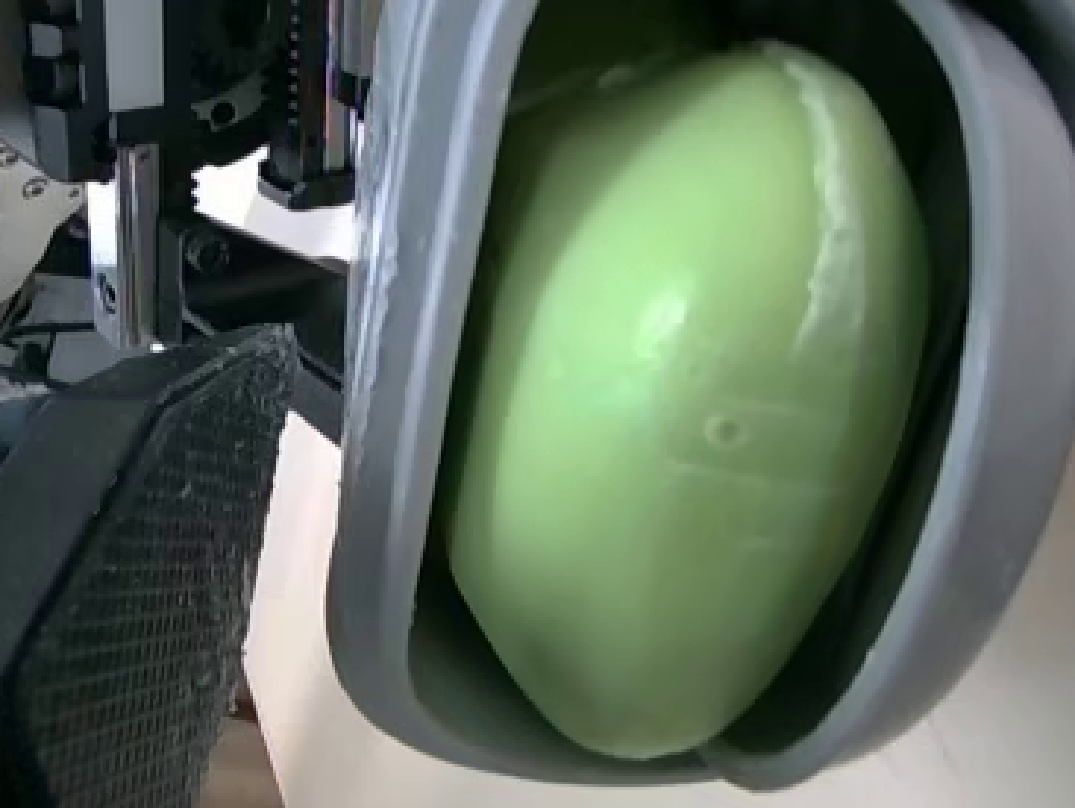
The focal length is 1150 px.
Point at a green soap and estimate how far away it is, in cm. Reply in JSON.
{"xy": [685, 392], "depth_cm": 6.4}
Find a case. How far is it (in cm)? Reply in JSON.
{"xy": [406, 157], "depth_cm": 6.9}
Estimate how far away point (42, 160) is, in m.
0.148
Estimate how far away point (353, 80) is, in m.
0.164
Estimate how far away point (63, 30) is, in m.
0.137
